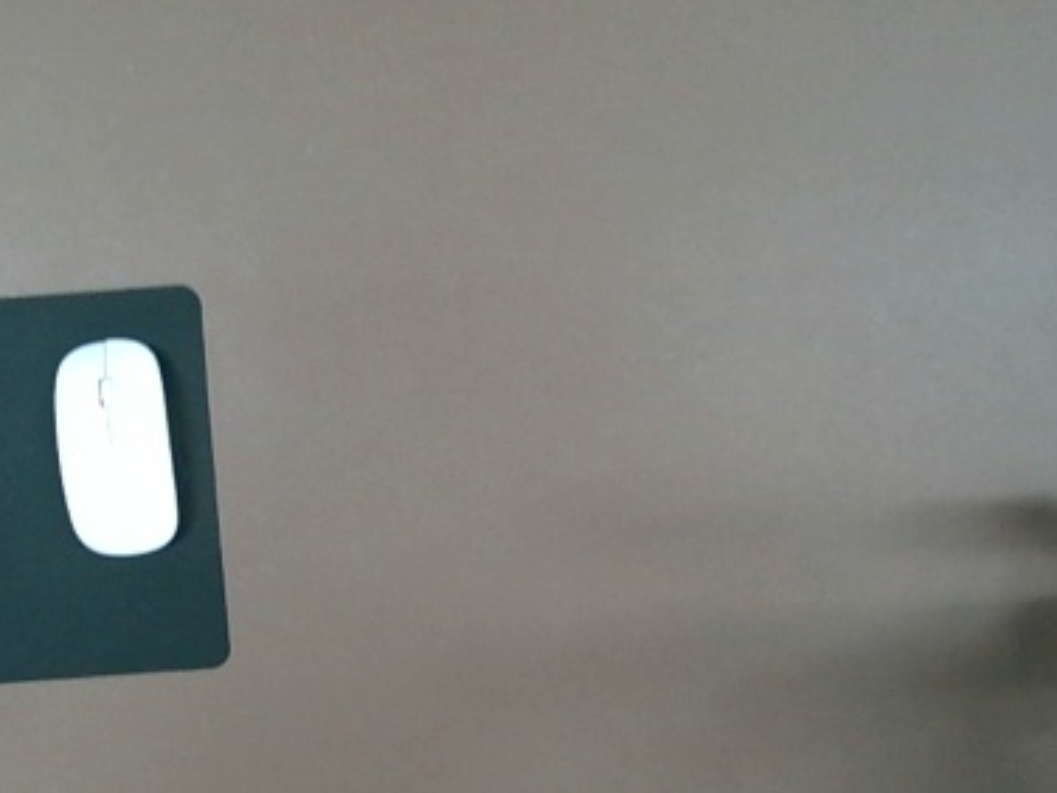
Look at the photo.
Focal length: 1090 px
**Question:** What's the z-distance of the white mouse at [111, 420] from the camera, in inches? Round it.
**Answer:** Roughly 23 in.

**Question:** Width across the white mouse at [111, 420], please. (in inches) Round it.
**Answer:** I'd say 2 in.

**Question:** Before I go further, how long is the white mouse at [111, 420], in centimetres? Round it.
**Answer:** Best guess, 11 cm.

